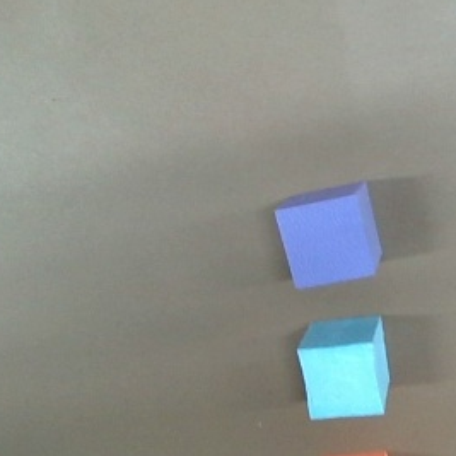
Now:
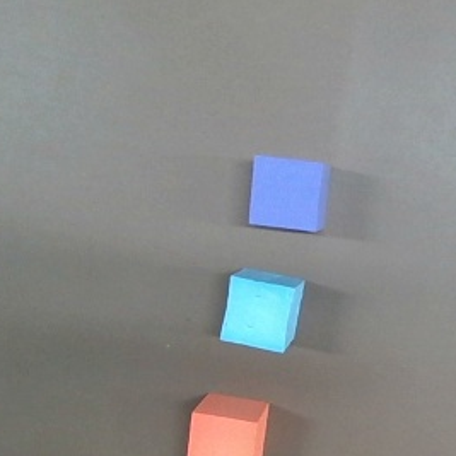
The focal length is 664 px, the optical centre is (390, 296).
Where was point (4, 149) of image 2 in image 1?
[17, 277]
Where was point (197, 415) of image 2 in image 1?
out of view
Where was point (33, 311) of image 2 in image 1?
[115, 428]
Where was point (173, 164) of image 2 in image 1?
[192, 236]
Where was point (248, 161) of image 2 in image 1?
[271, 212]
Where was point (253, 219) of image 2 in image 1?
[298, 281]
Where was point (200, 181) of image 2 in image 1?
[228, 245]
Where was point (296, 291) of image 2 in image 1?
[374, 341]
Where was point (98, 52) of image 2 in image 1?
[64, 140]
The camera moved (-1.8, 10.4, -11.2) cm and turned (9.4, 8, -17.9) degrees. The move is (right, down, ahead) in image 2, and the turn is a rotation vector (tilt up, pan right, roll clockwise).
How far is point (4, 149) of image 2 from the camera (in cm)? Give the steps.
Match in image 1: (17, 277)
Lens distortion: too large to triangulate
Depth ≈ 63.5 cm
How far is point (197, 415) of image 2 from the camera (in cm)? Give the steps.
Match in image 1: out of view, so can't triangulate
Depth ≈ 61.1 cm
